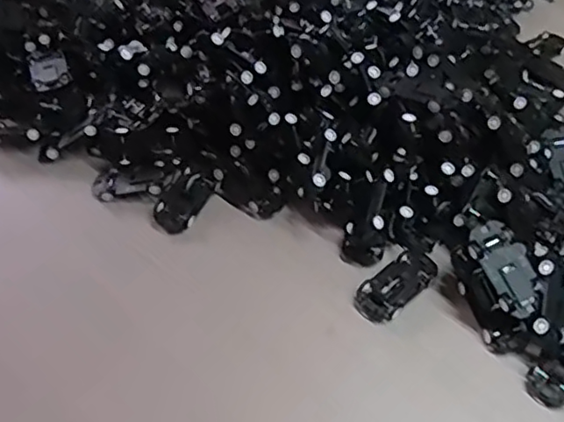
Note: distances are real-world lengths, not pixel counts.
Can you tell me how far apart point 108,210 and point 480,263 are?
0.272 metres

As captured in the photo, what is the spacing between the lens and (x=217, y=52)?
1.525 feet

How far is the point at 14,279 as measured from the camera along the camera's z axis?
45.2 cm

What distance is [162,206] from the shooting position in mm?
471

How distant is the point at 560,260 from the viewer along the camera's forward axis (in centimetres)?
42.0

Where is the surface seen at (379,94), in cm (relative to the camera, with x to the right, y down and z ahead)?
(7.1, -8.5, 45.5)

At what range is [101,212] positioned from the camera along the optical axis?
1.563ft

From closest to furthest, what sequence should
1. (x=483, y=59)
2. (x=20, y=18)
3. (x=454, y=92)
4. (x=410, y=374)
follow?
(x=410, y=374) → (x=454, y=92) → (x=483, y=59) → (x=20, y=18)

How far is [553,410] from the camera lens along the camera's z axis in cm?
38.3

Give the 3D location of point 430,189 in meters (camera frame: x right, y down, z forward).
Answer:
(0.106, -0.015, 0.446)

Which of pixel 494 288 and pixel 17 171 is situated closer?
pixel 494 288

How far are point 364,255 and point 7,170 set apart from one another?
0.297 m

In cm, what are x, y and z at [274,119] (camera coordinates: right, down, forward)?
(-0.6, -7.1, 48.1)

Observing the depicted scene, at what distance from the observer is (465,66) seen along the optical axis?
19.60 inches

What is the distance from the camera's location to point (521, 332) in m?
0.411

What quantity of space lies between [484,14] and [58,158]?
0.373 m

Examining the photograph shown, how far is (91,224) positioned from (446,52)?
30.5cm

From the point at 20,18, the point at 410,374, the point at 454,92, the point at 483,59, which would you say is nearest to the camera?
the point at 410,374

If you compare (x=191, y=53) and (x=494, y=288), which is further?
(x=191, y=53)

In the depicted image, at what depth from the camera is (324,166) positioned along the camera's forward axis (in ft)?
1.455

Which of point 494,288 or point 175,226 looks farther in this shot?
point 175,226

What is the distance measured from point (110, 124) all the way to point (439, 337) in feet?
0.985

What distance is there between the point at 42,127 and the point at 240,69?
177 millimetres
